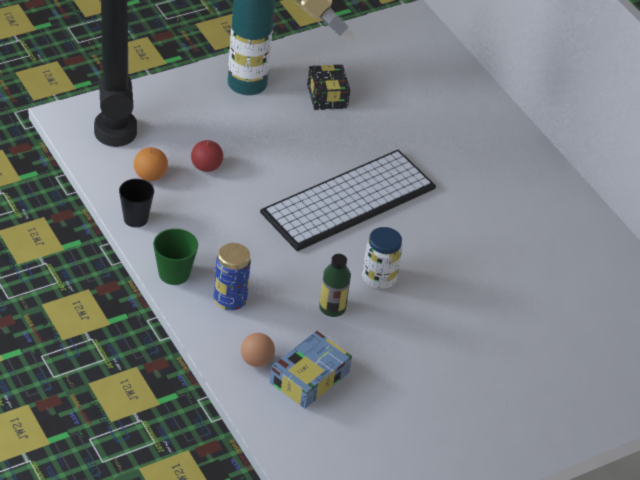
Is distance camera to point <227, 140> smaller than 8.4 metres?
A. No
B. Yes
B
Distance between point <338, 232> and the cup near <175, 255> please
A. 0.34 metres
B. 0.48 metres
A
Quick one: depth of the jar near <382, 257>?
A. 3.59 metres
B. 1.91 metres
A
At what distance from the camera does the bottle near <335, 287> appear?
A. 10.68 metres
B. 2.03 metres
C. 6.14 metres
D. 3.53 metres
D
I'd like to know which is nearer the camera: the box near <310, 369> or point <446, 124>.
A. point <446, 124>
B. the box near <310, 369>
B
